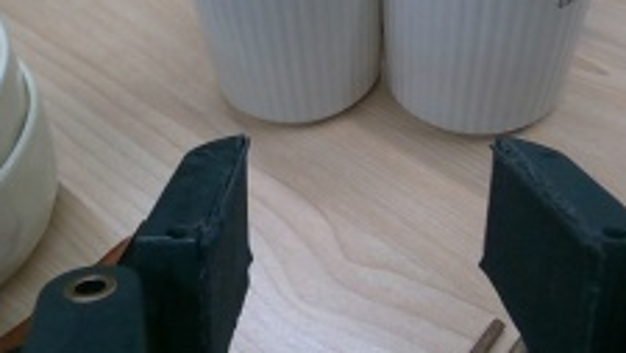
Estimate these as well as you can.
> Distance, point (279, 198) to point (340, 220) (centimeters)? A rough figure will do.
Looks like 3 centimeters.
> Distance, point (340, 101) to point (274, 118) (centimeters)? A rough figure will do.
Looks like 3 centimeters.
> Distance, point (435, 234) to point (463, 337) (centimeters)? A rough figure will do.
Looks like 4 centimeters.
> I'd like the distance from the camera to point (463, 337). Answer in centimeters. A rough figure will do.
Somewhere near 22 centimeters.
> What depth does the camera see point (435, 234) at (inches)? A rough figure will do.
Roughly 10 inches from the viewpoint.
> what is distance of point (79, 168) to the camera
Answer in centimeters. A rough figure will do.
Looks like 29 centimeters.
